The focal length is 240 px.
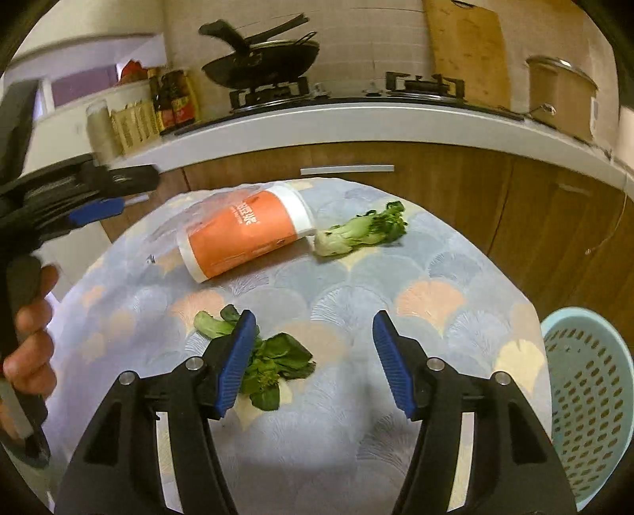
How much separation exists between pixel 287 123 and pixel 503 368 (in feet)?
1.23

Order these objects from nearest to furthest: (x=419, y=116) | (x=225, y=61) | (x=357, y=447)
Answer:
(x=357, y=447)
(x=419, y=116)
(x=225, y=61)

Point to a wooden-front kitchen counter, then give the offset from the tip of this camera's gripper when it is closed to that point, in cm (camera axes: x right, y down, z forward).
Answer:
(357, 123), offset (5.6, -22.5, 17.3)

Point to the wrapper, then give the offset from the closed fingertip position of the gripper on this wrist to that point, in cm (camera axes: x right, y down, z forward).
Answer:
(211, 206), offset (-10.0, -8.5, 8.2)

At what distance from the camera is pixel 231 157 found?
36.4cm

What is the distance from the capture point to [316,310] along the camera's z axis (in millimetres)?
183

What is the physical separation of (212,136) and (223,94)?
2.124ft

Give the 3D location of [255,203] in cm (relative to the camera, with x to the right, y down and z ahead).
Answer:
(-5.5, -4.9, 21.1)

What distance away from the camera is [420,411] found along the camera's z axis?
0.06 metres

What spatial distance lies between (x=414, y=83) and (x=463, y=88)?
0.499ft

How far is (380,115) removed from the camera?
28.9 cm

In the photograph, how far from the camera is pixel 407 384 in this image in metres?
0.07

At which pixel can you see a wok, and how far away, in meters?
(262,59), 0.383 meters

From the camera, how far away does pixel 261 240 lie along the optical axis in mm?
201

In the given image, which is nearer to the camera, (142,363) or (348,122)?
(142,363)

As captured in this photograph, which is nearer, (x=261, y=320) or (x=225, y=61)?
(x=261, y=320)

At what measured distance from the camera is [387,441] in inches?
4.17

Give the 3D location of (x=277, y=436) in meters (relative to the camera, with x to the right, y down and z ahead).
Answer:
(-0.023, 0.106, 0.116)

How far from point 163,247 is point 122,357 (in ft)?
0.51

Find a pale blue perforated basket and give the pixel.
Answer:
(590, 396)

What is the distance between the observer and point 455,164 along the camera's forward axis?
32.2cm
